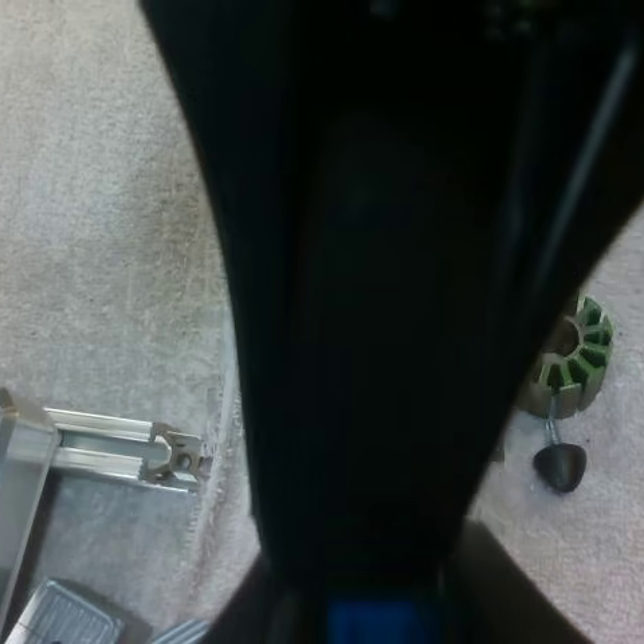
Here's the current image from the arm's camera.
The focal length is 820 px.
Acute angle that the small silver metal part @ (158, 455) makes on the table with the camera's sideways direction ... 11°
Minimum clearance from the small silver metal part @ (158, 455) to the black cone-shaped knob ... 13 cm
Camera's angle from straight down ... 25°
